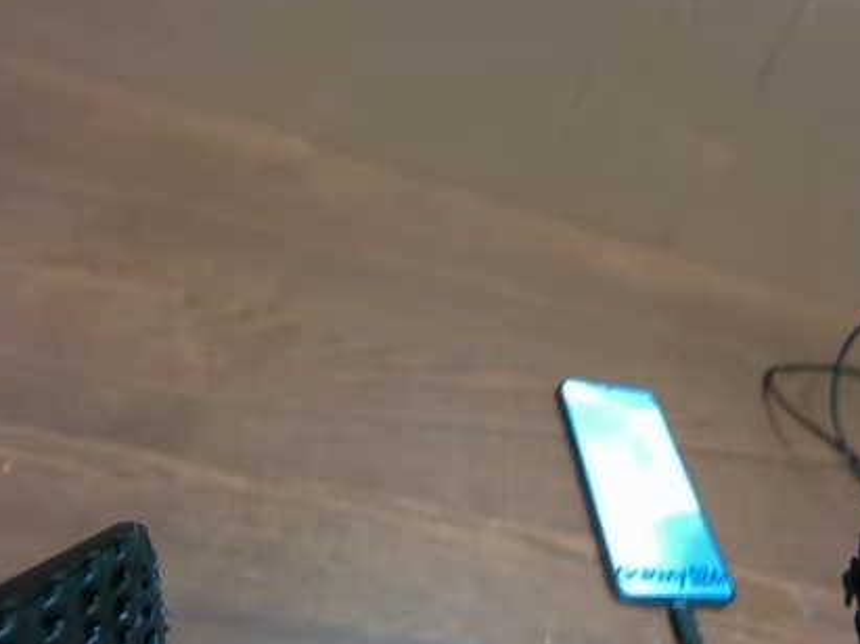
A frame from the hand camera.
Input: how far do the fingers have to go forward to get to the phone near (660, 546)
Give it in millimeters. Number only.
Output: 215
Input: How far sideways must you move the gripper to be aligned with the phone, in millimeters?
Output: 97 right
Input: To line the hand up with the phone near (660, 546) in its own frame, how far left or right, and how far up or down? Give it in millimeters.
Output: 97 right / 210 down
